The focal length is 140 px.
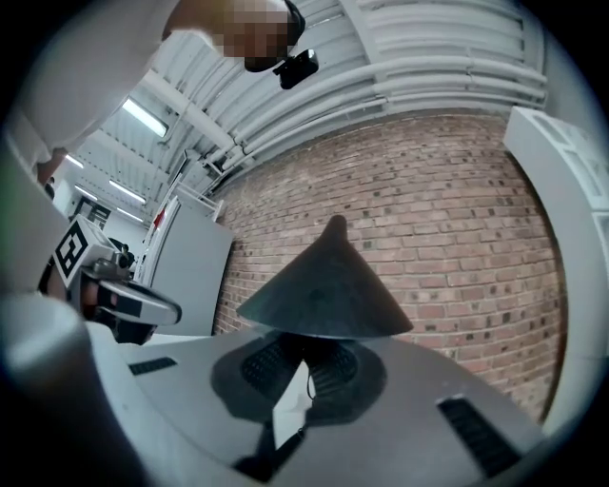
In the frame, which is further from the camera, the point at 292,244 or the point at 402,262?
the point at 292,244

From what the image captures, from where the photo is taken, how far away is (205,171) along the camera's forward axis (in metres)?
1.85

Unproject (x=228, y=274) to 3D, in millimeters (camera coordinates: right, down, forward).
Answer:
(-650, 269, 1132)

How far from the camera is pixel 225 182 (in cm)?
219.9

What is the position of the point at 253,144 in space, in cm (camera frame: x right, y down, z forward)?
(-57.1, -109.9, 136.5)

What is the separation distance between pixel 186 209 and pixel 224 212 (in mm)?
892

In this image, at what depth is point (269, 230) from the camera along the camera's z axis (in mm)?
1055

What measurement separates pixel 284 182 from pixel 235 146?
89.2 centimetres

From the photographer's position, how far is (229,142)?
1.36 metres

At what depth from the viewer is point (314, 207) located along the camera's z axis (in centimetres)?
91.7

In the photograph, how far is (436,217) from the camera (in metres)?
0.53

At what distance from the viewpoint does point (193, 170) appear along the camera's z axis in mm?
1832

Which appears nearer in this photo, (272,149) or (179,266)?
(179,266)

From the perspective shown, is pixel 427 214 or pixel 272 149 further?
pixel 272 149

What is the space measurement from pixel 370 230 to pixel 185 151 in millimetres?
2679

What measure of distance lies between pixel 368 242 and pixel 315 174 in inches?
27.07

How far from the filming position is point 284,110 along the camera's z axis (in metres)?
1.02

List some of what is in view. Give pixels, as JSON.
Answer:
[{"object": "cone", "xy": [324, 291]}]
